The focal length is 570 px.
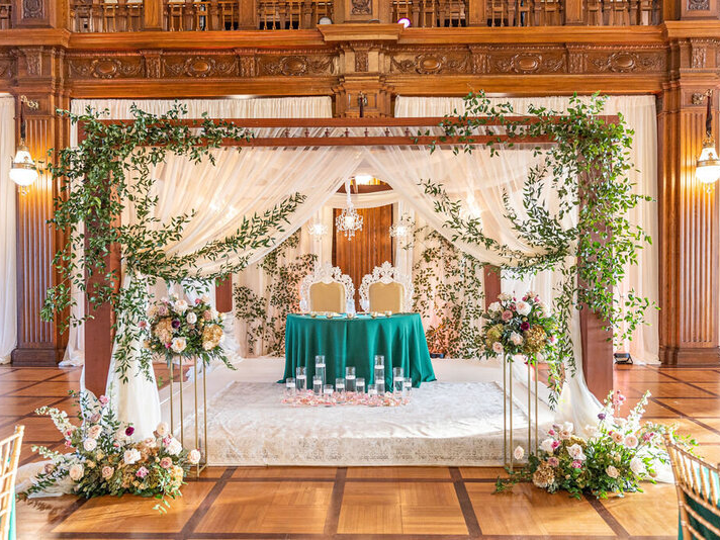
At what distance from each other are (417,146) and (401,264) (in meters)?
4.49

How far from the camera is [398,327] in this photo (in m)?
5.54

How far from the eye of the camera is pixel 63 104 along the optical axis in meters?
7.40

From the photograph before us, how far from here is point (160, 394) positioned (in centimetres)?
534

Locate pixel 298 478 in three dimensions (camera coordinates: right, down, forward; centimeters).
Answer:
(-38, 130, 357)

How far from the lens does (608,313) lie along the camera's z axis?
359 centimetres

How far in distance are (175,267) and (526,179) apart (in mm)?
2439

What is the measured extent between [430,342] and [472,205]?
4.63 metres

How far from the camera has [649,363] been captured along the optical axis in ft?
23.6

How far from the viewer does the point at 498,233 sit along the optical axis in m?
3.88

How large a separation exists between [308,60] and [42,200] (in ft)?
12.4

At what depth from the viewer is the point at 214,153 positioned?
391cm

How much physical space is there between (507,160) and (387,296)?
3.40m

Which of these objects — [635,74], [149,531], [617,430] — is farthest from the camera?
[635,74]

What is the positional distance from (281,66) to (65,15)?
278 centimetres

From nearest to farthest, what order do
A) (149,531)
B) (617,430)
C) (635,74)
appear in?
(149,531) < (617,430) < (635,74)

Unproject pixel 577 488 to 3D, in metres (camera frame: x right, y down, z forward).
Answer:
(1.25, 1.26, 3.27)

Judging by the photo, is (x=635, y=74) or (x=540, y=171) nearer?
(x=540, y=171)

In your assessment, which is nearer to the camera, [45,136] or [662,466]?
[662,466]

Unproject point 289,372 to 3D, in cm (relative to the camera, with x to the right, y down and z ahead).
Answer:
(-69, 101, 563)

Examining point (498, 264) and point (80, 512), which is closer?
point (80, 512)

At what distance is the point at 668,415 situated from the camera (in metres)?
4.81

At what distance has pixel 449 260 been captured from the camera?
811cm
